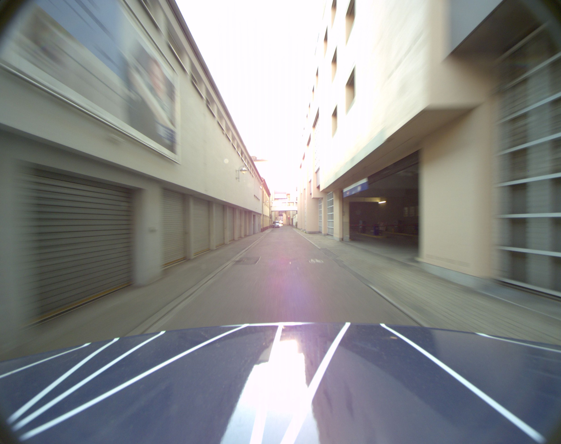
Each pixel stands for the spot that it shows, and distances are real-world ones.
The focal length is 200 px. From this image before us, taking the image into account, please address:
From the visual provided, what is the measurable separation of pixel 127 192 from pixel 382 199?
2407 cm

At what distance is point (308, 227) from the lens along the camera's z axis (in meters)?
23.0

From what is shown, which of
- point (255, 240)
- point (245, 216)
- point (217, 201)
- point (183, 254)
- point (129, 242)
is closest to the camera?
point (129, 242)

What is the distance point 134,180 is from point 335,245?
10.6m

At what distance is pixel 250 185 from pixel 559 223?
18.0 metres

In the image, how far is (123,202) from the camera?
455cm

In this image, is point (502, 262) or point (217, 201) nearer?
point (502, 262)

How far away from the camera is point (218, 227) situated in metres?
12.1

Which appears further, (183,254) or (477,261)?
(183,254)

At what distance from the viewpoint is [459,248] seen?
4.22 metres

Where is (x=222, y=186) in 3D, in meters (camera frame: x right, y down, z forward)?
(-3.07, -1.94, 10.22)

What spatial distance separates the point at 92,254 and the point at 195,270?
10.6 ft

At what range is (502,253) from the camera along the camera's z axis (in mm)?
3716

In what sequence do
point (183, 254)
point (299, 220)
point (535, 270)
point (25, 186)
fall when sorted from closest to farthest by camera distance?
point (25, 186), point (535, 270), point (183, 254), point (299, 220)

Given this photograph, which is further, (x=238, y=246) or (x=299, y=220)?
(x=299, y=220)

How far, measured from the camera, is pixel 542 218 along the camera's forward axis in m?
3.13

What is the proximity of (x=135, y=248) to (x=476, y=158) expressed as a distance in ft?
24.7

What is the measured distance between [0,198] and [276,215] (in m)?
72.0

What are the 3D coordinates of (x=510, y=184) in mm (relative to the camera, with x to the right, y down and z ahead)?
(4247, -740, 3649)

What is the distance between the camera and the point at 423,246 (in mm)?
5303

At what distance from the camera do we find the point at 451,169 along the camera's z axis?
14.4 feet

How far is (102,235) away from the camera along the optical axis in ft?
13.1

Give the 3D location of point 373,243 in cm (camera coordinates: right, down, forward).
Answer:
(599, 125, 1289)
